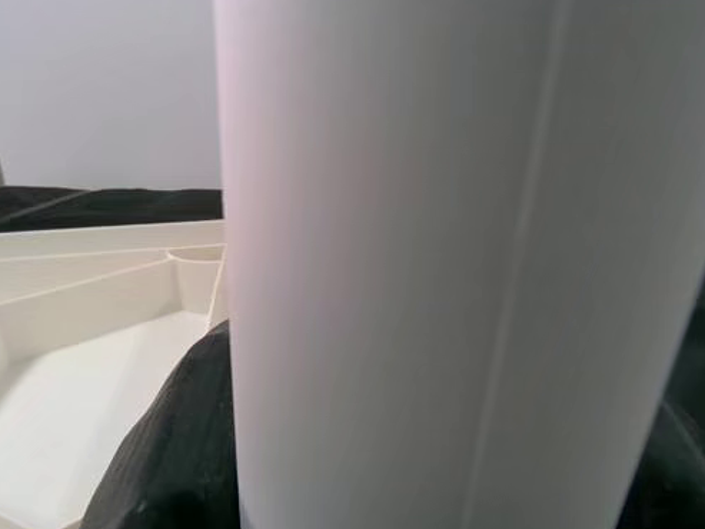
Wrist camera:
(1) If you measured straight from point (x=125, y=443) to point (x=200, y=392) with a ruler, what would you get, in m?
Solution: 0.010 meters
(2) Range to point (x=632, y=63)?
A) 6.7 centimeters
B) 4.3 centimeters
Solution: B) 4.3 centimeters
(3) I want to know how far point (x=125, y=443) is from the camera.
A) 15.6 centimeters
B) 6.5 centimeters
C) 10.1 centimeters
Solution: B) 6.5 centimeters
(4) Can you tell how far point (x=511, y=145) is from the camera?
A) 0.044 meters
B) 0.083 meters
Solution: A) 0.044 meters
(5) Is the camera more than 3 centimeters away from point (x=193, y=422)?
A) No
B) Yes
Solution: B) Yes
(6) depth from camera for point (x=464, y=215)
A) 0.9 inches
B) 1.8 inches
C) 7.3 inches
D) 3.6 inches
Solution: B) 1.8 inches
